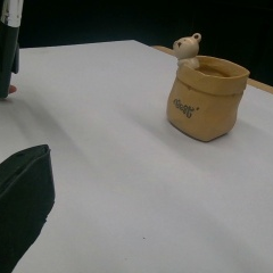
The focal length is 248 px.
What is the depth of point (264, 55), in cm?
150.8
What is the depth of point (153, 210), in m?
0.196
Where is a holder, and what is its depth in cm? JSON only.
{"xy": [204, 99], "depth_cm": 25.9}
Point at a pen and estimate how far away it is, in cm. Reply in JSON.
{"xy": [11, 39], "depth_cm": 18.2}
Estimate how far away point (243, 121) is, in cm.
34.1
